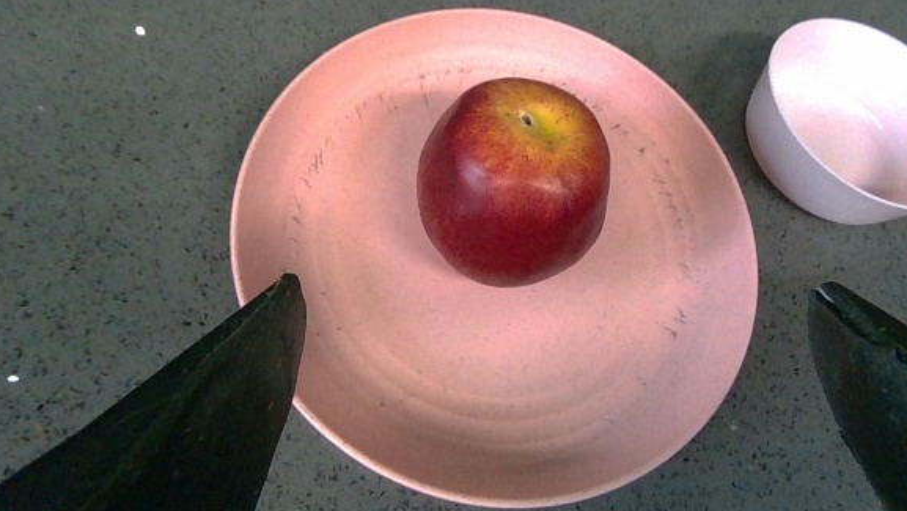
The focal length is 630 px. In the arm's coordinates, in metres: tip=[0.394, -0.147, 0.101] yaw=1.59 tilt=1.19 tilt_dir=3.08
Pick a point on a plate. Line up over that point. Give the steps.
Plate: at (549, 392)
Spot straight below the gripper: (428, 480)
Error right in the picture: about 0.049 m
Error up in the picture: about 0.038 m
Picture right, in the arm's axes = (cos(yaw), sin(yaw)) = (cos(1.59), sin(1.59)) = (-0.019, 1.000)
Picture up, in the arm's axes = (-sin(yaw), cos(yaw)) = (-1.000, -0.019)
Move = error right * picture right + error up * picture up = 0.049 * (-0.019, 1.000) + 0.038 * (-1.000, -0.019) = (-0.039, 0.048) m
Target = tip + move = (0.394, -0.147) + (-0.039, 0.048) = (0.355, -0.099) m
Distance to move = sqrt((-0.039)^2 + 0.048^2) = 0.062 m
Lined up to begin with (within 0.02 m)? 0.062 >= 0.02, so no
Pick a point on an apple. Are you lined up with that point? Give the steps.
Apple: at (514, 164)
Spot straight below the gripper: (428, 480)
Error right in the picture: about 0.017 m
Error up in the picture: about 0.094 m
Picture right, in the arm's axes = (cos(yaw), sin(yaw)) = (cos(1.59), sin(1.59)) = (-0.019, 1.000)
Picture up, in the arm's axes = (-sin(yaw), cos(yaw)) = (-1.000, -0.019)
Move = error right * picture right + error up * picture up = 0.017 * (-0.019, 1.000) + 0.094 * (-1.000, -0.019) = (-0.094, 0.015) m
Target = tip + move = (0.394, -0.147) + (-0.094, 0.015) = (0.300, -0.132) m
Distance to move = sqrt((-0.094)^2 + 0.015^2) = 0.095 m
Lined up (within 0.02 m)? 0.095 >= 0.02, so no
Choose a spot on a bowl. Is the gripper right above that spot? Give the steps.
Bowl: at (860, 129)
Spot straight below the gripper: (428, 480)
Error right in the picture: about 0.237 m
Error up in the picture: about 0.194 m
Picture right, in the arm's axes = (cos(yaw), sin(yaw)) = (cos(1.59), sin(1.59)) = (-0.019, 1.000)
Picture up, in the arm's axes = (-sin(yaw), cos(yaw)) = (-1.000, -0.019)
Move = error right * picture right + error up * picture up = 0.237 * (-0.019, 1.000) + 0.194 * (-1.000, -0.019) = (-0.199, 0.233) m
Target = tip + move = (0.394, -0.147) + (-0.199, 0.233) = (0.195, 0.086) m
Distance to move = sqrt((-0.199)^2 + 0.233^2) = 0.306 m
Lined up (within 0.02 m)? 0.306 >= 0.02, so no
